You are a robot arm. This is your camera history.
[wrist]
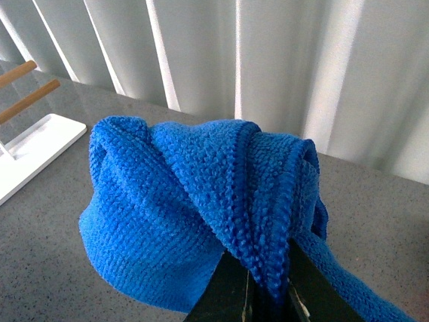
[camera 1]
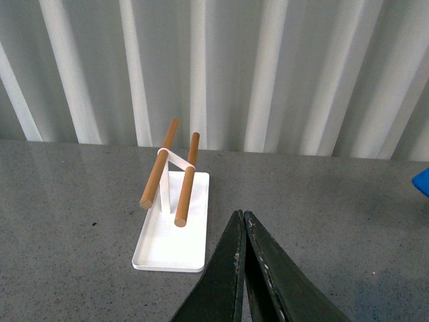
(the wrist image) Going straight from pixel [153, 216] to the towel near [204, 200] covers 0.022 meters.
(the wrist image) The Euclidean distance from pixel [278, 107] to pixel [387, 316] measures 0.489 meters.
